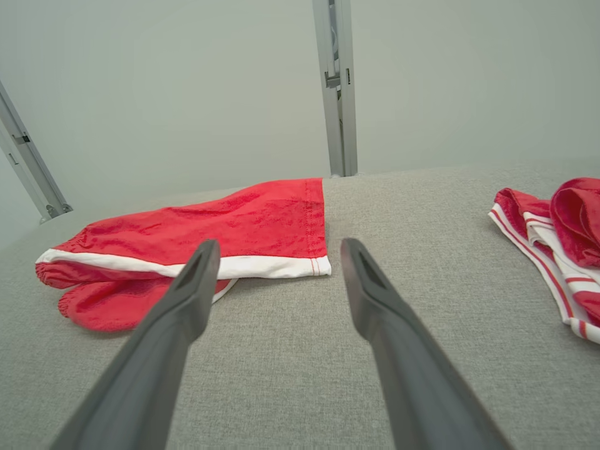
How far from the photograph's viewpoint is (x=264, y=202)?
1.053 ft

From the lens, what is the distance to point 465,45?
2.220 ft

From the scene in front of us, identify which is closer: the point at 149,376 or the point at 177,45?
the point at 149,376

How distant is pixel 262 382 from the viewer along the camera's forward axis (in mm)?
223

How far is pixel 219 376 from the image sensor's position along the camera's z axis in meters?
0.230

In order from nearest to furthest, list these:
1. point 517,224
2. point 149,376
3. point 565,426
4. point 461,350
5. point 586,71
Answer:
point 149,376 < point 565,426 < point 461,350 < point 517,224 < point 586,71

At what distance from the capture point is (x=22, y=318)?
0.309 meters

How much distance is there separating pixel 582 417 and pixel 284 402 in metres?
0.177

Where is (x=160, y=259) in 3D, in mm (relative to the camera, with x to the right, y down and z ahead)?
(-141, 35, 299)

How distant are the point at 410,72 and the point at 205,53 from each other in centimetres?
49.3

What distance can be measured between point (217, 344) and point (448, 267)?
0.704 ft

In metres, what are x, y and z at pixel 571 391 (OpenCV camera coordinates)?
(0.167, 0.102, 0.197)

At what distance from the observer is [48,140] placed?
927 mm

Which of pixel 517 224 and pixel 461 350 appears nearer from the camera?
pixel 461 350

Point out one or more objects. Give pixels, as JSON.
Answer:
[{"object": "shorts", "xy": [219, 232]}]

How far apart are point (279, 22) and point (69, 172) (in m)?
0.851

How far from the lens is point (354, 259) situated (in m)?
0.098

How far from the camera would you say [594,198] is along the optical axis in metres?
0.259
